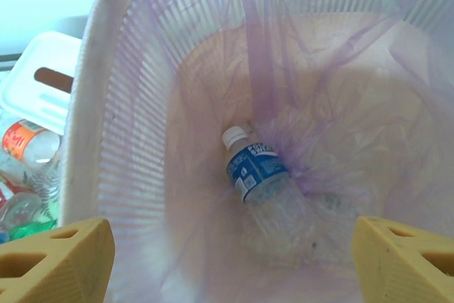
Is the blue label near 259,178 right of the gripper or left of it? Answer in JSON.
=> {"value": "right"}
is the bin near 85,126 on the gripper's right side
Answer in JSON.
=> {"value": false}
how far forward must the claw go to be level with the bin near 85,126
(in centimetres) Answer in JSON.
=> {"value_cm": 7.3}
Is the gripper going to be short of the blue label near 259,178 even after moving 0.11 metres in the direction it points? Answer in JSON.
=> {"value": true}
